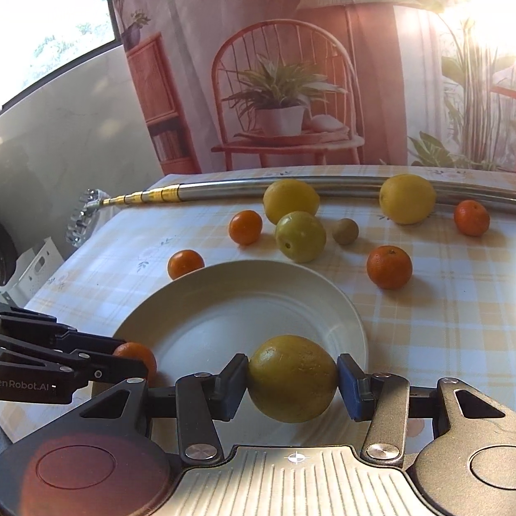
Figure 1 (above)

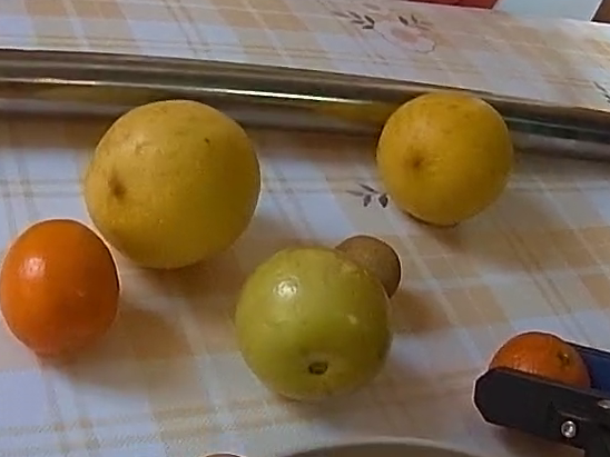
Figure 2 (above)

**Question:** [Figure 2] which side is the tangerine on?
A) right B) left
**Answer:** B) left

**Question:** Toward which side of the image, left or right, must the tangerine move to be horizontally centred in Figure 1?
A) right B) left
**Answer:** B) left

